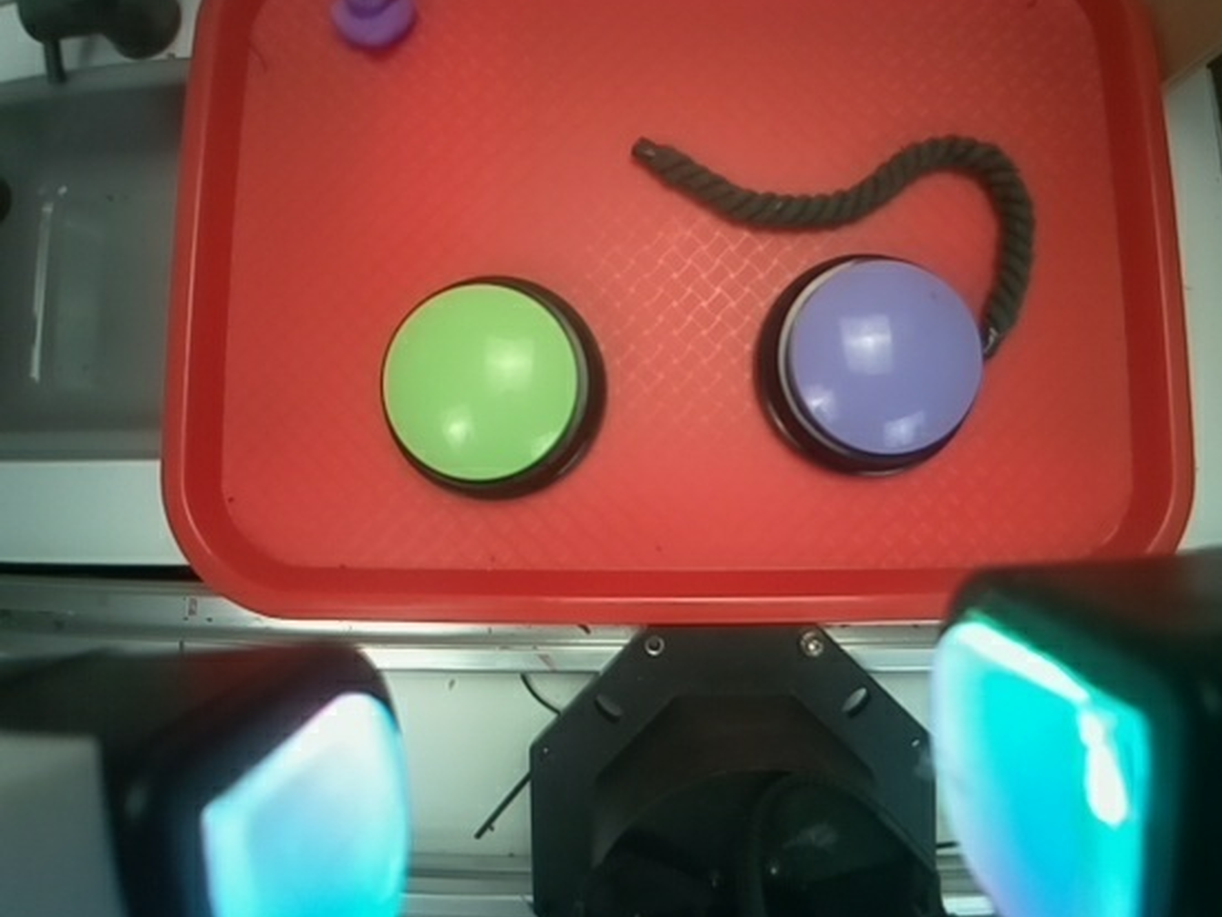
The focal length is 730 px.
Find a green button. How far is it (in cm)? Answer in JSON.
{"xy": [485, 384], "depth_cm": 25.6}
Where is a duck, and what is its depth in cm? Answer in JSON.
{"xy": [370, 9], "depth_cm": 28.3}
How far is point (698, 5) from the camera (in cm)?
30.6
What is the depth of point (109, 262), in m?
0.294
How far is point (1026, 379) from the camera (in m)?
0.296
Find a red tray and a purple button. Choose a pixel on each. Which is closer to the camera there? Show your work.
Red tray: pixel (667, 545), depth ≈ 28.7 cm
Purple button: pixel (879, 359), depth ≈ 25.7 cm
Compare the depths: 25.7 < 28.7
Closer: purple button
